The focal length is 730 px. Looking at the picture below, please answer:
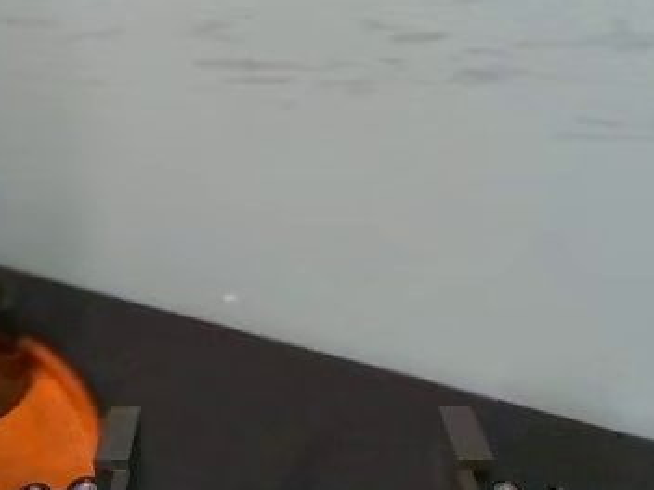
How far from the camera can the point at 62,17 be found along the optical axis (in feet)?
1.373

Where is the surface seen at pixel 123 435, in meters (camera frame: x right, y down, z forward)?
(-0.046, 0.043, 0.165)

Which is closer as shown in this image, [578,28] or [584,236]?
[578,28]

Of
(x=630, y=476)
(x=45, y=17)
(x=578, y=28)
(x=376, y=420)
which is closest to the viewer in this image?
(x=578, y=28)

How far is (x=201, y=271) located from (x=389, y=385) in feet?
0.447

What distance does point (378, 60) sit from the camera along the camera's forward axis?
0.353 m

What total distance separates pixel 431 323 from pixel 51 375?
0.211 metres

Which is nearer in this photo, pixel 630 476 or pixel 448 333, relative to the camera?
pixel 630 476

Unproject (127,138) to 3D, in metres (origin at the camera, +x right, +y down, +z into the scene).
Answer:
(-0.122, -0.065, 0.438)

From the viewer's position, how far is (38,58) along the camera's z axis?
43.9 centimetres

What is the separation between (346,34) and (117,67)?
14.6 centimetres

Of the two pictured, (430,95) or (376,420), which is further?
(376,420)

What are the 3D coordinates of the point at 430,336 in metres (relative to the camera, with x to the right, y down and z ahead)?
(0.055, 0.050, 0.409)

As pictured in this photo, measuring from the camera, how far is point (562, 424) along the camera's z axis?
38.0 cm

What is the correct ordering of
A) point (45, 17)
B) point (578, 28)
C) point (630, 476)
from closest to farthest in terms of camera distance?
point (578, 28), point (630, 476), point (45, 17)

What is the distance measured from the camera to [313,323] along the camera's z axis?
0.439 meters

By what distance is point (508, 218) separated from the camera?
0.362 metres

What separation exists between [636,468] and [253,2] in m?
0.288

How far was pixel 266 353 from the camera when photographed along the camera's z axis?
1.436 feet

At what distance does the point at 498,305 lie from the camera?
0.384m

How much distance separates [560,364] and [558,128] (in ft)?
0.406

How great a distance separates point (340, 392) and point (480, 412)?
7.3 centimetres

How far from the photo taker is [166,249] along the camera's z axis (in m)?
0.463
